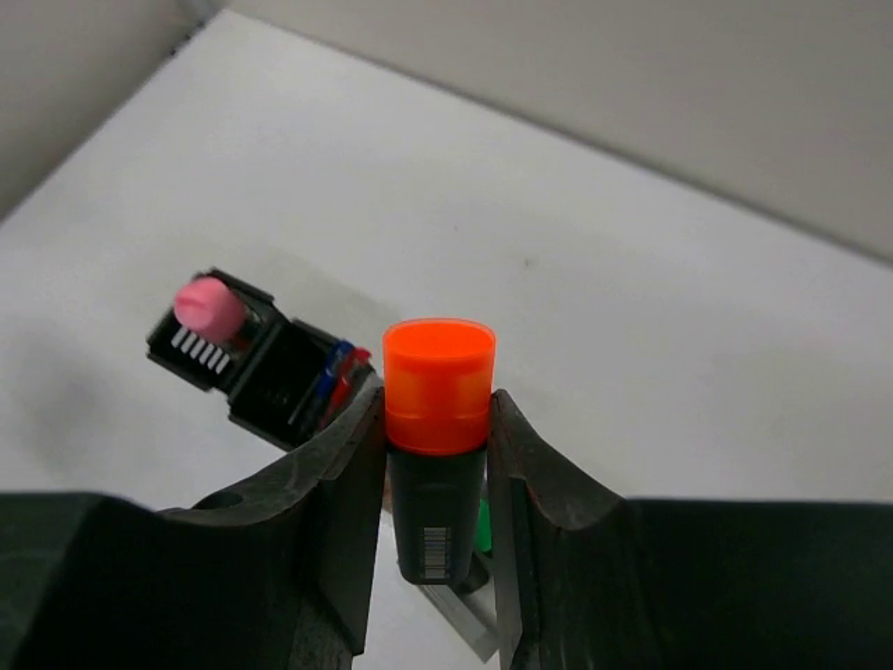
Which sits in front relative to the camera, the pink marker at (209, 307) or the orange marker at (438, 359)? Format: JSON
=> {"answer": "orange marker"}
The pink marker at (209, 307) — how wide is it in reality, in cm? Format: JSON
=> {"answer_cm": 5.0}
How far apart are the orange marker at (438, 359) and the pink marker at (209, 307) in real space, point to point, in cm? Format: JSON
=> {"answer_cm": 32.3}
